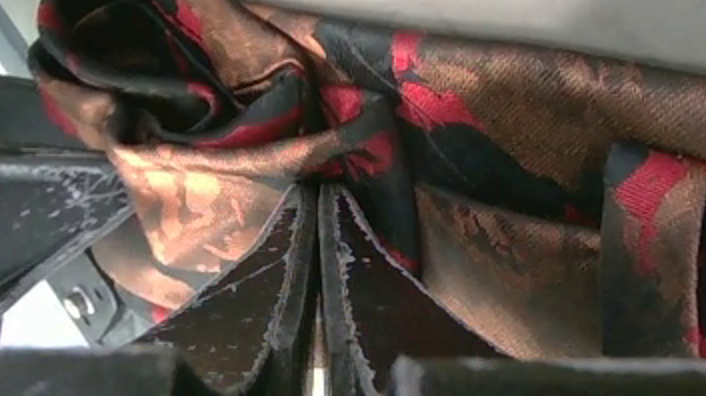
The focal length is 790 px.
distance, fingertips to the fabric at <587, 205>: 5.5 cm.
